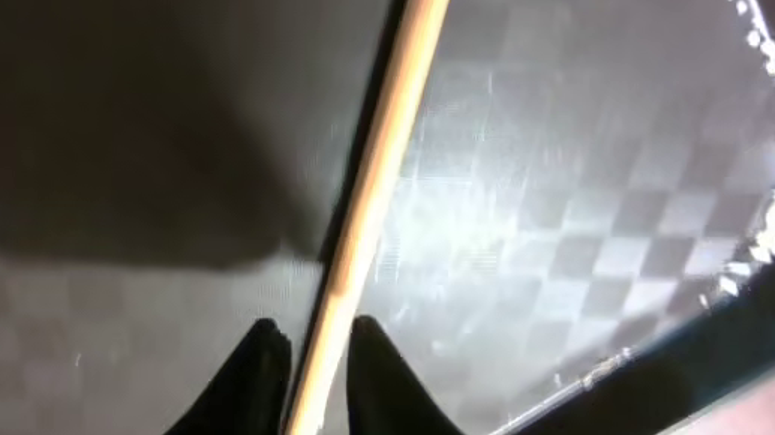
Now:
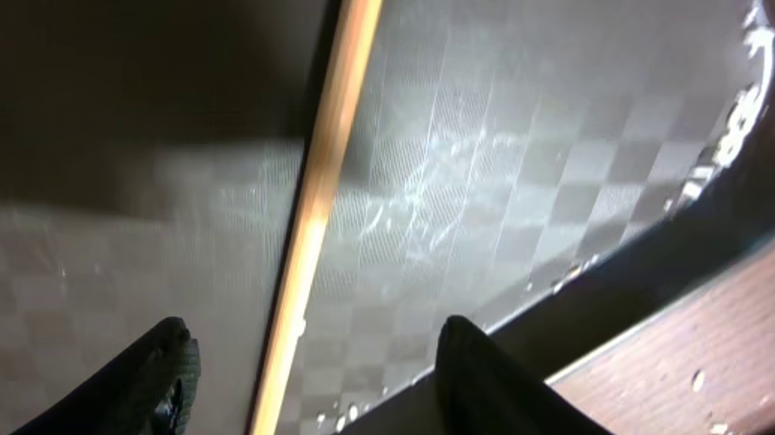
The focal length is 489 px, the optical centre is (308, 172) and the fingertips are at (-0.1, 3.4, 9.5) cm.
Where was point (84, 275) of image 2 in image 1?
[100, 362]
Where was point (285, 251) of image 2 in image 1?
[308, 341]
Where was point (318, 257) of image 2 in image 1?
[344, 343]
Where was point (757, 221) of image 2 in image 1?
out of view
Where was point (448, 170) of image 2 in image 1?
[476, 264]
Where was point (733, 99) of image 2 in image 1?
[769, 196]
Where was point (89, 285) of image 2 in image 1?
[104, 373]
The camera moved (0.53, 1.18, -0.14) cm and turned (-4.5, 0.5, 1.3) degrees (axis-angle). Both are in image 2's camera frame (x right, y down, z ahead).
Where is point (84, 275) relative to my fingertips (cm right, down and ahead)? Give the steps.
Same point in image 1: (100, 362)
Lens distortion: small
Corrected for the turn = (100, 362) rotated by (4.5, -0.5, -1.3) degrees = (105, 324)
Disparity in y = 324 - 275 = 49 px
Pixels from centre = 324 - 172 = 152 px
Depth = (focal length * move down - pixels from centre * move ahead) / disparity = (489 * 1.18 - 152 * (-0.14)) / 49 = (577.02 - (-21.28)) / 49 = 598.3 / 49 = 12.2 cm
Right of the camera = (x - centre x) * depth / focal length = (84 - 308) * 12.2 / 489 = -5.6 cm
Down from the camera = (y - centre y) * depth / focal length = (275 - 172) * 12.2 / 489 = 2.6 cm
From the fingertips = (right, down, depth) - fingertips = (-5.6, 2.6, 12.2) - (-0.1, 3.4, 9.5) = (-5.5, -0.8, 2.7) cm
Would the fingertips close on that exact spot? no
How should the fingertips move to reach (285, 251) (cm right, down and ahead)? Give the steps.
Same point in image 1: (308, 341)
Lens distortion: small
Corrected for the turn = (308, 341) rotated by (4.5, -0.5, -1.3) degrees = (307, 299)
Disparity in y = 299 - 251 = 48 px
Pixels from centre = 299 - 172 = 127 px
Depth = (focal length * move down - pixels from centre * move ahead) / disparity = (489 * 1.18 - 127 * (-0.14)) / 48 = (577.02 - (-17.78)) / 48 = 594.8 / 48 = 12.4 cm
Right of the camera = (x - centre x) * depth / focal length = (285 - 308) * 12.4 / 489 = -0.6 cm
Down from the camera = (y - centre y) * depth / focal length = (251 - 172) * 12.4 / 489 = 2.0 cm
From the fingertips = (right, down, depth) - fingertips = (-0.6, 2.0, 12.4) - (-0.1, 3.4, 9.5) = (-0.5, -1.4, 2.9) cm
Would the fingertips close on that exact spot? no
